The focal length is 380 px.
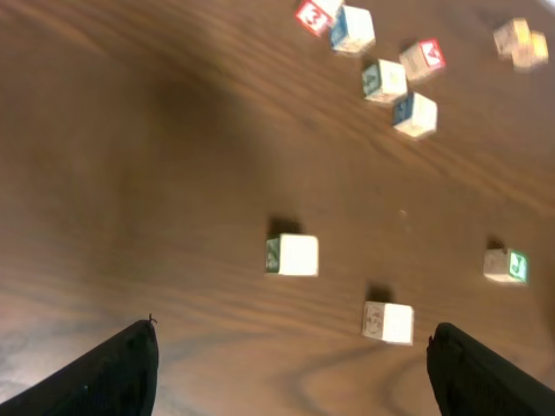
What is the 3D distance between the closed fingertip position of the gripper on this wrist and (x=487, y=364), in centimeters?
4.5

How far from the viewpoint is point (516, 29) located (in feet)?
1.485

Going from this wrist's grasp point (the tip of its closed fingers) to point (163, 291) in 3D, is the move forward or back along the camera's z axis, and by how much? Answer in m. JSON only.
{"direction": "forward", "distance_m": 0.175}

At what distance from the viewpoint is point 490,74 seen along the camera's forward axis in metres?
0.471

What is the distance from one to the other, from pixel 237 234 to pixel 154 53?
155 millimetres

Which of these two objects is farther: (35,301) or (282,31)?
(282,31)

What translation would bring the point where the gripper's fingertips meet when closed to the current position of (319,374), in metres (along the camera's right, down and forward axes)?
(0.032, 0.105, 0.215)

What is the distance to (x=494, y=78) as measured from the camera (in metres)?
0.473

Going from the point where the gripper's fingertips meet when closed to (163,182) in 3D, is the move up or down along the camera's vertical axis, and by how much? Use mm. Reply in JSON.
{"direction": "up", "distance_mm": 53}

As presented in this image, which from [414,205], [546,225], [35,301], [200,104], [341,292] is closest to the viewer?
[35,301]

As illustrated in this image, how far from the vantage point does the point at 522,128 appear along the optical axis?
482 mm

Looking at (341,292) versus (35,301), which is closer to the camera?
(35,301)

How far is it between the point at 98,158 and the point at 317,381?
242 mm

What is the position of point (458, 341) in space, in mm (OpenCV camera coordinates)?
(39, 29, 80)

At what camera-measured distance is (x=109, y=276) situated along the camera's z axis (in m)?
0.258

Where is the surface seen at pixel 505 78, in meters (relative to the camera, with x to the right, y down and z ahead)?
(0.304, -0.174, 0.484)

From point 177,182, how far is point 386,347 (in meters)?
0.236

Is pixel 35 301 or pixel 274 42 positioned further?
pixel 274 42

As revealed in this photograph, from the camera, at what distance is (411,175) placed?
0.387m

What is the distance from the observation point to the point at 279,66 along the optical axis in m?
0.341

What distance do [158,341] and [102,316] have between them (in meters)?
0.041

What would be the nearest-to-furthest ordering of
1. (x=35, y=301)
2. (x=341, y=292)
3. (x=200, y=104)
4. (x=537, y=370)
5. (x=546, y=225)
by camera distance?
1. (x=35, y=301)
2. (x=200, y=104)
3. (x=341, y=292)
4. (x=537, y=370)
5. (x=546, y=225)

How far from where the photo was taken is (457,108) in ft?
1.425

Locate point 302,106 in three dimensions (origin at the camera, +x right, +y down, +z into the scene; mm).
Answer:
(23, -93, 344)

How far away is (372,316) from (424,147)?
0.195 metres

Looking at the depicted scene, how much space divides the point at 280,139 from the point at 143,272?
0.155 m

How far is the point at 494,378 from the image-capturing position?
6.5cm
